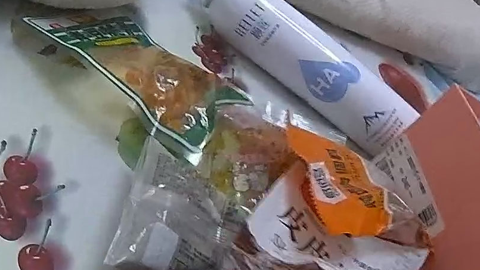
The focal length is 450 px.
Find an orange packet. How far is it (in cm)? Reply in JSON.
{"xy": [339, 189], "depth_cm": 26.8}
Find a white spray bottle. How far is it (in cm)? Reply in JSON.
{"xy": [253, 19], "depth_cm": 33.9}
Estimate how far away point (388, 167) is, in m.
0.347
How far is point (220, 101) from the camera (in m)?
0.275
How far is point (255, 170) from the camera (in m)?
0.272
